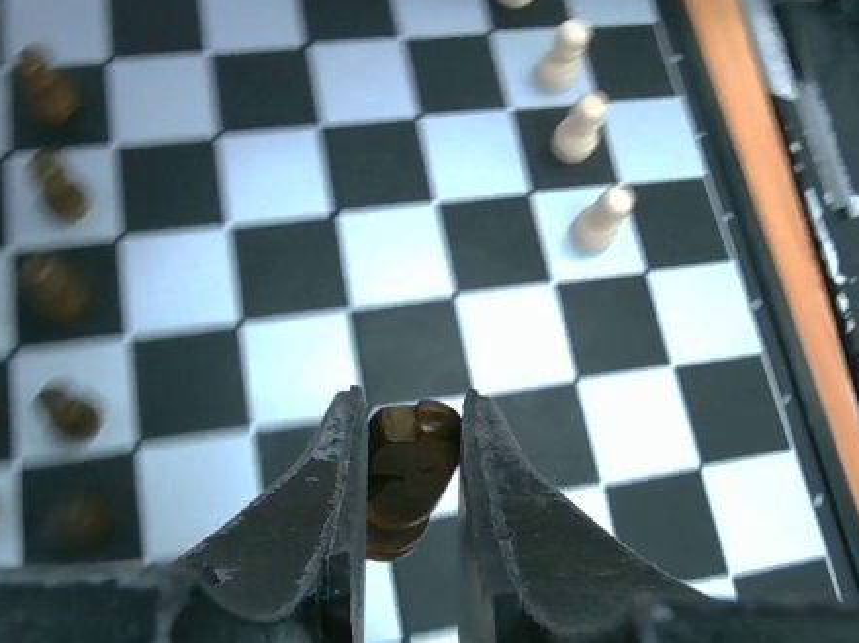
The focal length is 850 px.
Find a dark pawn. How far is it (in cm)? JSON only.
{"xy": [69, 413], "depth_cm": 24.7}
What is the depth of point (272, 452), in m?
0.265
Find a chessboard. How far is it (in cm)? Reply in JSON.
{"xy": [220, 198], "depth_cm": 29.2}
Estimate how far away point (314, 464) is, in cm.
10.9
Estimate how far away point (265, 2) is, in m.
0.322
